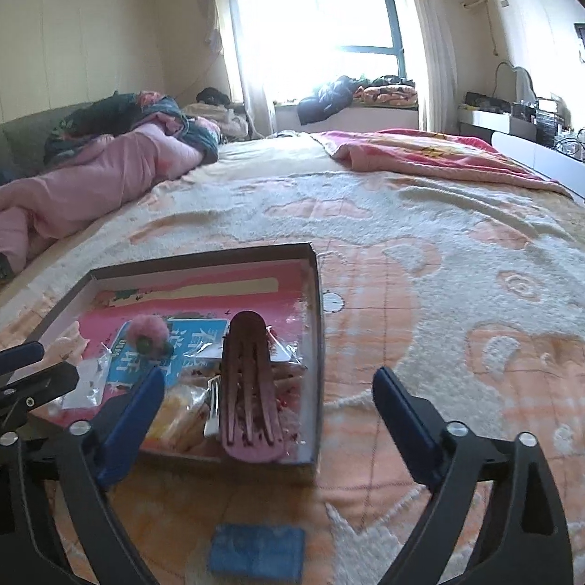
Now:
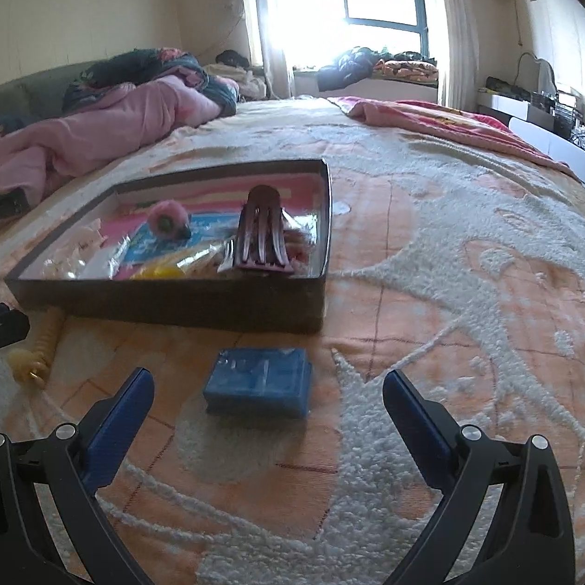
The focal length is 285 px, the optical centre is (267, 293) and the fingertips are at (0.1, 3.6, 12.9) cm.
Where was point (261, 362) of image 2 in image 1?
[257, 542]
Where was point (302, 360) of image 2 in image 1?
[295, 539]
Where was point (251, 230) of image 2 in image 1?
[236, 381]
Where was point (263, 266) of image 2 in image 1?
[251, 449]
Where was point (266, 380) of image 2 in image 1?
[262, 561]
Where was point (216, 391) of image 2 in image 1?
[218, 569]
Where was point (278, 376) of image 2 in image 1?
[273, 557]
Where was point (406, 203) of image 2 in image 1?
[403, 284]
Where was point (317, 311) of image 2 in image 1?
[311, 476]
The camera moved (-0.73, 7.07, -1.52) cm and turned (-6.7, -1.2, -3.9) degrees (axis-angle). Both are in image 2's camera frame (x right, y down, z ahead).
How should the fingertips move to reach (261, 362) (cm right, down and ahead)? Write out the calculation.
Same point in image 1: (257, 542)
Lens distortion: too large to triangulate
Depth by eye ~ 12.0 cm
Right of the camera = (x - centre x) * depth / focal length = (261 - 267) * 12.0 / 285 = -0.3 cm
Down from the camera = (y - centre y) * depth / focal length = (362 - 293) * 12.0 / 285 = 2.9 cm
Offset = (right, down, depth) - fingertips = (-0.3, 2.9, 12.0) - (0.1, 3.6, 12.9) = (-0.4, -0.7, -0.9) cm
Would the fingertips close on that exact spot? yes
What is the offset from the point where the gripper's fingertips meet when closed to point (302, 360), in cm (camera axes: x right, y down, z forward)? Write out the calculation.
Same point in image 1: (295, 539)
Lens distortion: too large to triangulate
Depth by eye ~ 11.7 cm
Right of the camera = (x - centre x) * depth / focal length = (302 - 267) * 11.7 / 285 = 1.4 cm
Down from the camera = (y - centre y) * depth / focal length = (360 - 293) * 11.7 / 285 = 2.8 cm
Offset = (right, down, depth) - fingertips = (1.4, 2.8, 11.7) - (0.1, 3.6, 12.9) = (1.3, -0.8, -1.2) cm
Would the fingertips close on that exact spot? maybe
